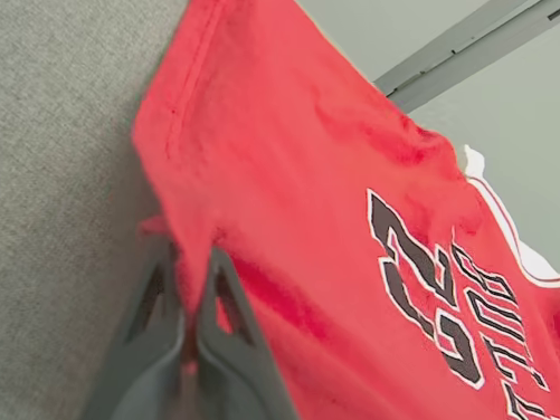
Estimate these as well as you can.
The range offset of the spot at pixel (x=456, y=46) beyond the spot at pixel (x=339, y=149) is fifty-one centimetres.
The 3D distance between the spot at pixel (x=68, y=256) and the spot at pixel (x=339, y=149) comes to eighteen centimetres.
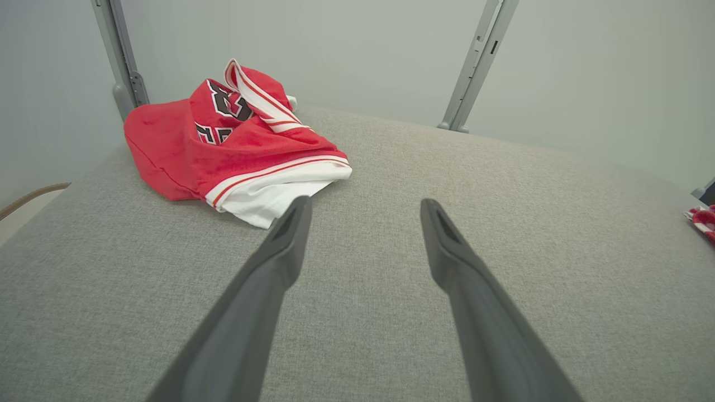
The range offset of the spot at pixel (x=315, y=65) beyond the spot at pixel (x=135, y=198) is fifty-three centimetres.
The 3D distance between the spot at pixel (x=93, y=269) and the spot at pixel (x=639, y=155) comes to one hundred forty-two centimetres.
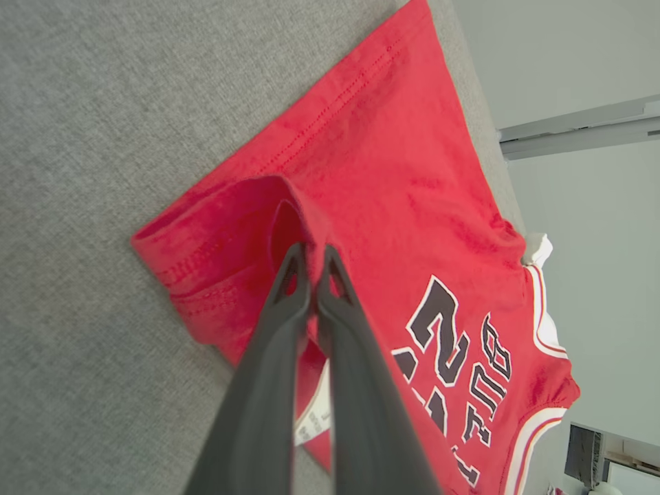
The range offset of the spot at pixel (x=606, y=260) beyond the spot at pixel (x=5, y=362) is sixty-eight centimetres.
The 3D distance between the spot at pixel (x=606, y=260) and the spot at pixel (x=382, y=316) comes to eighty-two centimetres.
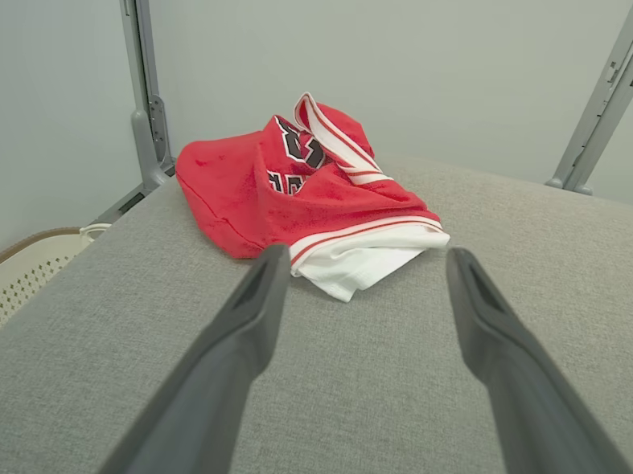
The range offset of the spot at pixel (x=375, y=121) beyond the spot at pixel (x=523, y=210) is forty-six centimetres.
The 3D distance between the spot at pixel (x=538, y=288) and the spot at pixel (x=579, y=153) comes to sixty-seven centimetres.
